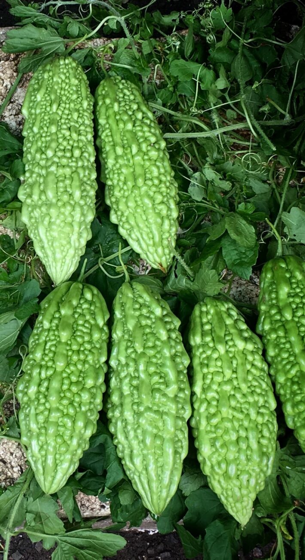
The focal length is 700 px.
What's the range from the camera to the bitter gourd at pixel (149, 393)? Approximately 70.5 centimeters.
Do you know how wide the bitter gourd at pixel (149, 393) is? Maybe 8.3 centimeters.
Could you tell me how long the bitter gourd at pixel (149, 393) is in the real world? I'd put the bitter gourd at pixel (149, 393) at 23.5 centimeters.
